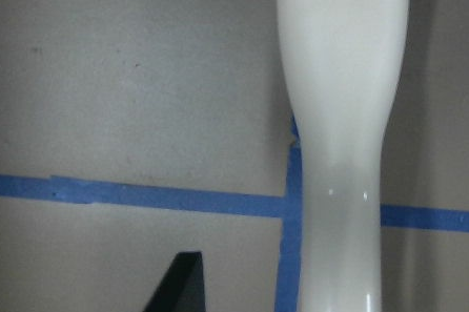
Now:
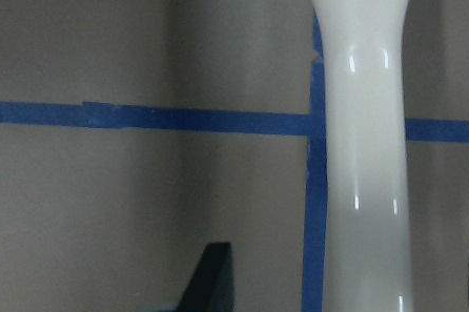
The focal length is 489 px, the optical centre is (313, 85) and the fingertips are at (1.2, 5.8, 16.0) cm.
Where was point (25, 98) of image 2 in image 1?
out of view
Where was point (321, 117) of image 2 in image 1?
[297, 201]
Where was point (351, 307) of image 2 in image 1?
out of view
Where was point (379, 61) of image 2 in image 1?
[358, 166]
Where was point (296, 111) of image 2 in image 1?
[271, 193]
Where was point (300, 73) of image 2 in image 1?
[277, 156]
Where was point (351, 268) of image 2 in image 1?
out of view
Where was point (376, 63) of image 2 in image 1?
[356, 167]
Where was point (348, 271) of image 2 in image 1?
out of view
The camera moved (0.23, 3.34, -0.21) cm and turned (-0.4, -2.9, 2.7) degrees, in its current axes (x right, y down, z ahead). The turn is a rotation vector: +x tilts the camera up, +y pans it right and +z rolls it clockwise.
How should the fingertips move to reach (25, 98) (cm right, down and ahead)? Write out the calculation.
Match in image 1: out of view, so can't triangulate
Depth ~ 21.0 cm
Right of the camera = (x - centre x) * depth / focal length = (25 - 313) * 21.0 / 489 = -12.4 cm
Down from the camera = (y - centre y) * depth / focal length = (98 - 85) * 21.0 / 489 = 0.6 cm
Offset = (right, down, depth) - fingertips = (-12.4, 0.6, 21.0) - (1.2, 5.8, 16.0) = (-13.6, -5.2, 5.0) cm
Would the fingertips close on that exact spot? no
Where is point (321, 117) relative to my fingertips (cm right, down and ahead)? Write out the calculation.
Match in image 1: (297, 201)
Lens distortion: small
With the camera's turn undone = (297, 201) rotated by (0.4, 2.9, -2.7) degrees = (327, 197)
Parallax in y = 197 - 117 = 80 px
Pixels from centre = 197 - 85 = 112 px
Depth = (focal length * move down - pixels from centre * move ahead) / parallax = (489 * 3.34 - 112 * (-0.21)) / 80 = (1633.26 - (-23.52)) / 80 = 1656.78 / 80 = 20.7 cm
Right of the camera = (x - centre x) * depth / focal length = (321 - 313) * 20.7 / 489 = 0.3 cm
Down from the camera = (y - centre y) * depth / focal length = (117 - 85) * 20.7 / 489 = 1.4 cm
Offset = (right, down, depth) - fingertips = (0.3, 1.4, 20.7) - (1.2, 5.8, 16.0) = (-0.9, -4.4, 4.7) cm
Would the fingertips close on that exact spot? no
